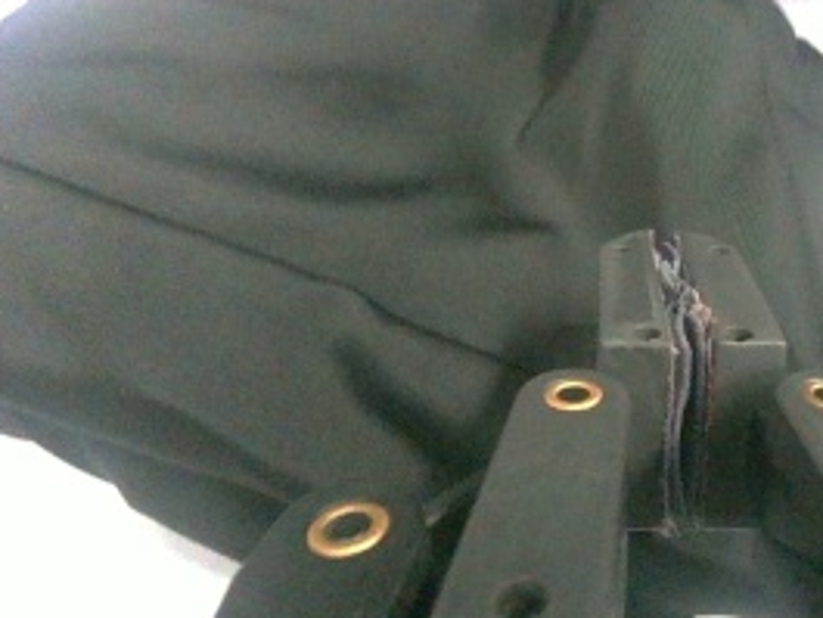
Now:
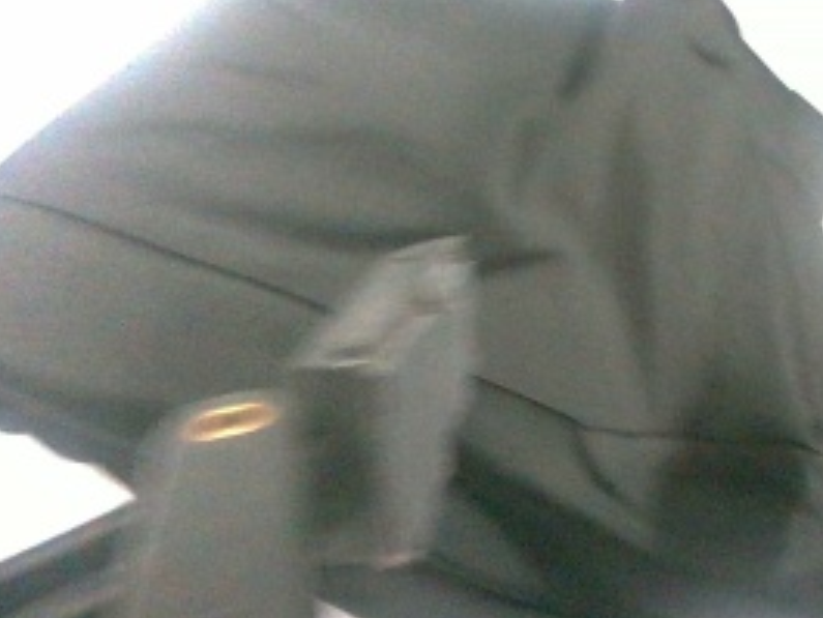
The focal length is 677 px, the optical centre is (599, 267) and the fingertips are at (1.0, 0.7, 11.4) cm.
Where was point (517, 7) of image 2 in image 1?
out of view
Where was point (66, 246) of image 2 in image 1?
[2, 197]
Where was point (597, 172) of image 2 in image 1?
[598, 123]
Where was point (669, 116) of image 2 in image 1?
[677, 56]
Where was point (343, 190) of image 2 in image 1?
[324, 140]
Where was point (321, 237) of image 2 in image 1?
[301, 193]
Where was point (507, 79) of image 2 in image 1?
[501, 16]
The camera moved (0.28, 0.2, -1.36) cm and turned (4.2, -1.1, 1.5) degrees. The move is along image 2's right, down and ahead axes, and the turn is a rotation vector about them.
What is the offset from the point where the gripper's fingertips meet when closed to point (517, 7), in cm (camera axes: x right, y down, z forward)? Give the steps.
In image 1: out of view, so can't triangulate
Depth by eye ≈ 22.0 cm
Right of the camera = (x − centre x) × depth / focal length = (517 − 599) × 22.0 / 677 = -2.7 cm
Down from the camera = (y − centre y) × depth / focal length = (7 − 267) × 22.0 / 677 = -8.4 cm
From the fingertips = (right, down, depth) − fingertips = (-2.7, -8.4, 22.0) − (1.0, 0.7, 11.4) = (-3.7, -9.1, 10.6) cm
Between the fingers? no
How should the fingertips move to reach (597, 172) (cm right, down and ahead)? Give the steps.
In image 1: (598, 123)
Lens distortion: small, but the point shifts too little to triangulate reliably
Depth by eye ≈ 18.9 cm
Right of the camera = (x − centre x) × depth / focal length = (597 − 599) × 18.9 / 677 = -0.1 cm
Down from the camera = (y − centre y) × depth / focal length = (172 − 267) × 18.9 / 677 = -2.7 cm
From the fingertips = (right, down, depth) − fingertips = (-0.1, -2.7, 18.9) − (1.0, 0.7, 11.4) = (-1.1, -3.4, 7.5) cm
Between the fingers? no
